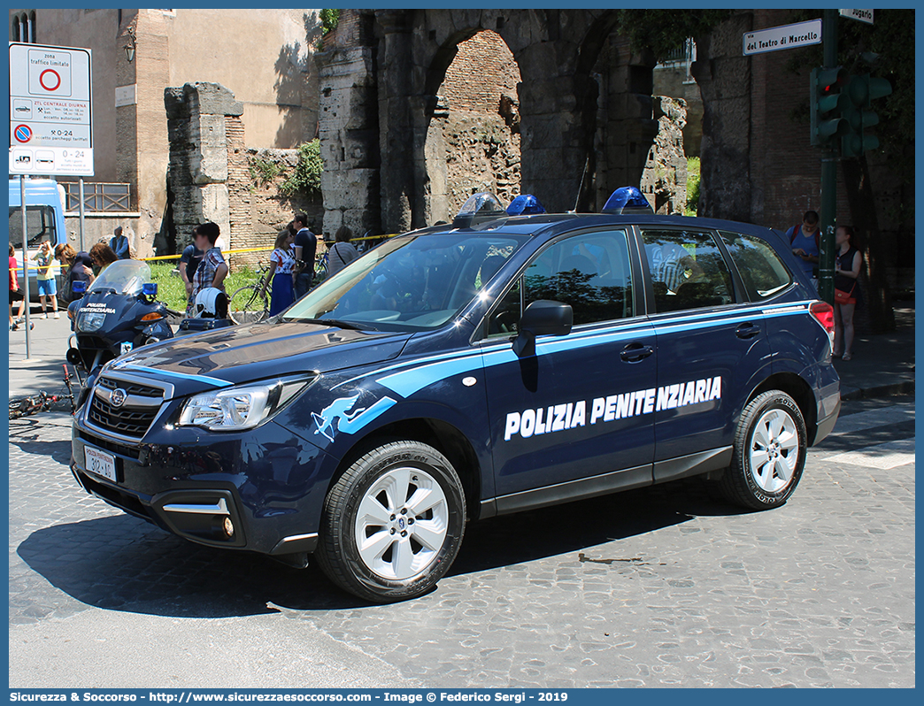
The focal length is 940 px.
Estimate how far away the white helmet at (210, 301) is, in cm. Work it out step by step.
Opposite edges: (194, 302), (228, 302)
Actual size ≈ 27.9 cm
Size in pixels = 228 - 194 = 34 px
Distance from the camera = focal length * actual size / size in pixels = 940 * 27.9 / 34 = 771.4 cm
